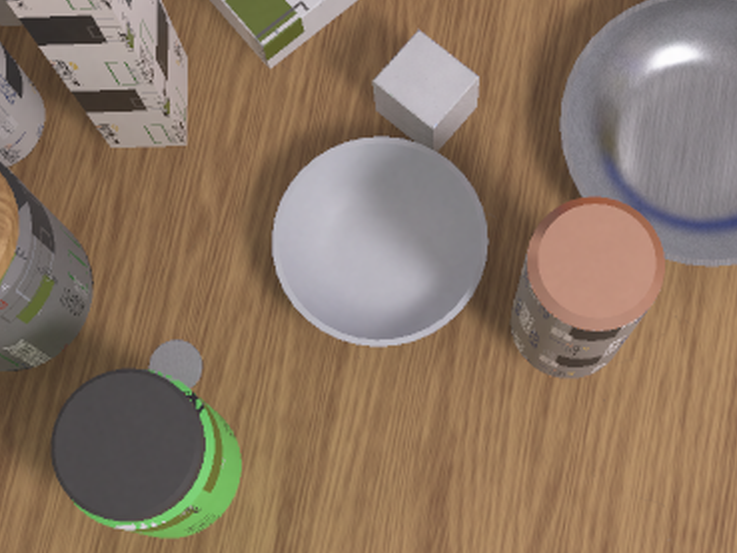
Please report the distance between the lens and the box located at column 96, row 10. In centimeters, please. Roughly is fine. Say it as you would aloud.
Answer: fifty-six centimetres
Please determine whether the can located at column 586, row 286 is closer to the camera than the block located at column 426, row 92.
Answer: yes
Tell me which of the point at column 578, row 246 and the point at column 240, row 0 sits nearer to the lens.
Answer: the point at column 578, row 246
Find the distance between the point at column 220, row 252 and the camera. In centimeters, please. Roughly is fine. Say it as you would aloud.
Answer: seventy-one centimetres
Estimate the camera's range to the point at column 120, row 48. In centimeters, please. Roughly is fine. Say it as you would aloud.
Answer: fifty-nine centimetres
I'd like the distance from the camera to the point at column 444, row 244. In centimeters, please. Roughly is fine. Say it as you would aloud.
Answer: seventy centimetres
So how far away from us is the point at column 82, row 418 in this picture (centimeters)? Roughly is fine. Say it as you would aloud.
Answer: fifty-eight centimetres
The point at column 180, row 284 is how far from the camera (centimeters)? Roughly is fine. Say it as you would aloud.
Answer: seventy-one centimetres
